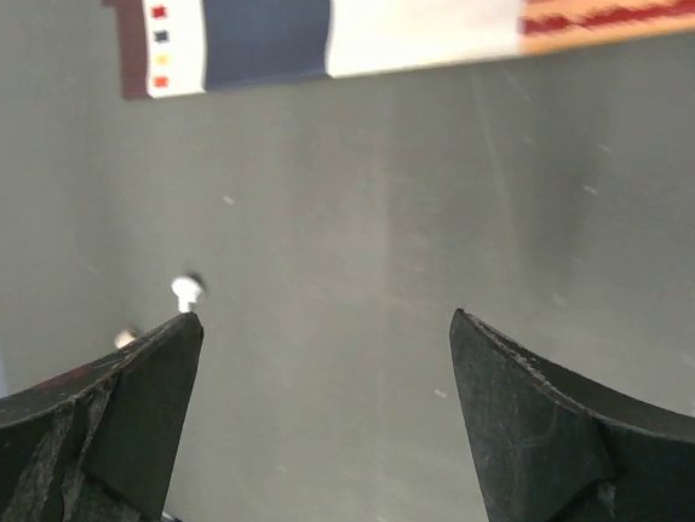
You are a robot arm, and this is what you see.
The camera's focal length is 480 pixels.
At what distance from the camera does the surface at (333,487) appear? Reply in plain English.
Measured from the camera, the surface at (333,487) is 30.1 cm away.
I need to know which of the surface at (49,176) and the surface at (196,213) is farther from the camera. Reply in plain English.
Of the surface at (49,176) and the surface at (196,213), the more distant from the viewpoint is the surface at (49,176).
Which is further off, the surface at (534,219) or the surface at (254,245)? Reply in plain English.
Looking at the surface at (534,219) and the surface at (254,245), the one further back is the surface at (254,245).
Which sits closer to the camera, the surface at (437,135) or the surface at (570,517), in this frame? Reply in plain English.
In the comparison between the surface at (437,135) and the surface at (570,517), the closer to the camera is the surface at (570,517).
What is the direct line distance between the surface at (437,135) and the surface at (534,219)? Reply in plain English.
Straight-line distance, the surface at (437,135) to the surface at (534,219): 5.7 cm.
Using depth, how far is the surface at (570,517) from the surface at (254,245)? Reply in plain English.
The Euclidean distance from the surface at (570,517) to the surface at (254,245) measures 23.9 cm.
